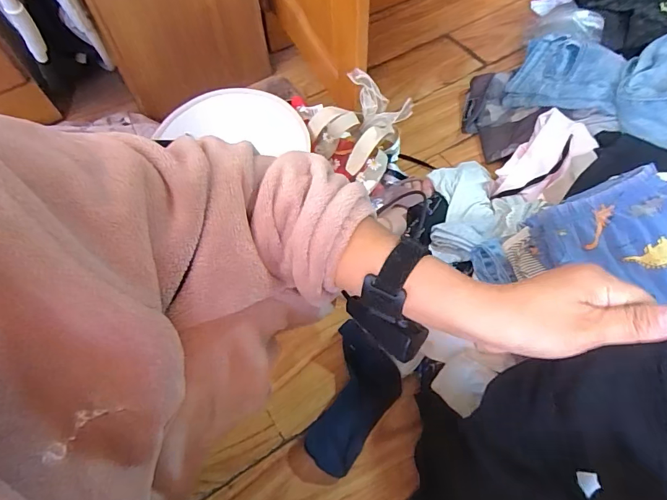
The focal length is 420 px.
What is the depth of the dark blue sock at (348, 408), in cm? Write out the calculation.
Endpoints: (374, 341), (330, 476)
Actual size ≈ 20.5 cm
Size in pixels = √((374 - 330)² + (476 - 341)²) = 142 px
Depth = focal length · actual size / size in pixels = 420 · 20.5 / 142 = 60.6 cm
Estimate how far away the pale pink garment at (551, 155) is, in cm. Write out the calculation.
Endpoints: (560, 111), (492, 197)
Actual size ≈ 18.5 cm
Size in pixels = √((560 - 492)² + (197 - 111)²) = 110 px
Depth = focal length · actual size / size in pixels = 420 · 18.5 / 110 = 70.6 cm
